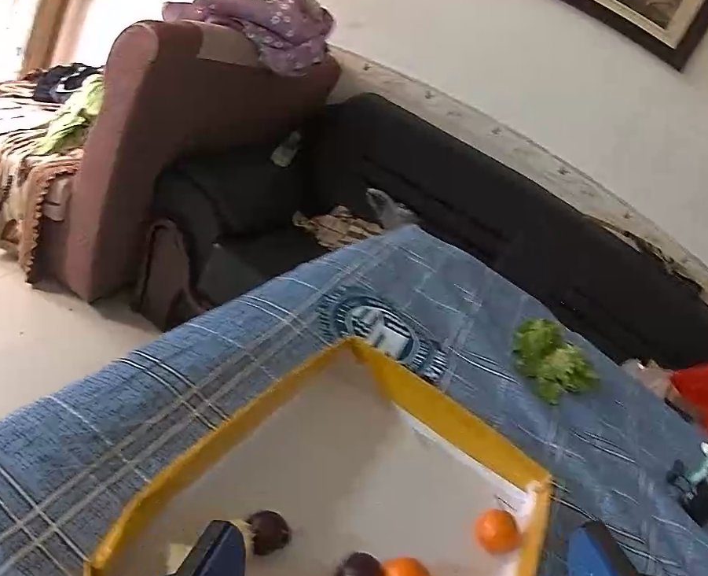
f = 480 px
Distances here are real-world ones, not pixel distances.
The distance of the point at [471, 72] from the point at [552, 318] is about 130 centimetres.
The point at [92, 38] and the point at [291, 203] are 209 centimetres apart.
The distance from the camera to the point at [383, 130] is 169 centimetres.
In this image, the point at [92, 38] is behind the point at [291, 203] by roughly 78 centimetres.
